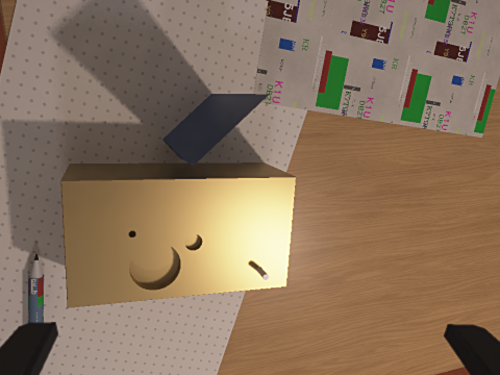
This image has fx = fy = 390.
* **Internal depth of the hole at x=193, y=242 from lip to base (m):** 0.006
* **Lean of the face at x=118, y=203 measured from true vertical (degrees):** 90
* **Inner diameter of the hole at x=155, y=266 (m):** 0.041
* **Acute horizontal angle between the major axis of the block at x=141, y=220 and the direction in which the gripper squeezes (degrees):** 2
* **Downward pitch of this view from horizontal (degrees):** 65
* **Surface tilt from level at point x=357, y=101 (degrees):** 0
